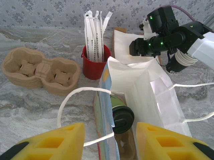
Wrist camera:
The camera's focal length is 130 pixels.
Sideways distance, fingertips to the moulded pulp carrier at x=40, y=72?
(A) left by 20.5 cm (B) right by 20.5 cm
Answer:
(A)
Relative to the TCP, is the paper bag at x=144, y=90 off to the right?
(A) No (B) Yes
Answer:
(B)
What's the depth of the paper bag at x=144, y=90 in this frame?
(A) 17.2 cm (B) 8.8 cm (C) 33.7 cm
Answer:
(C)
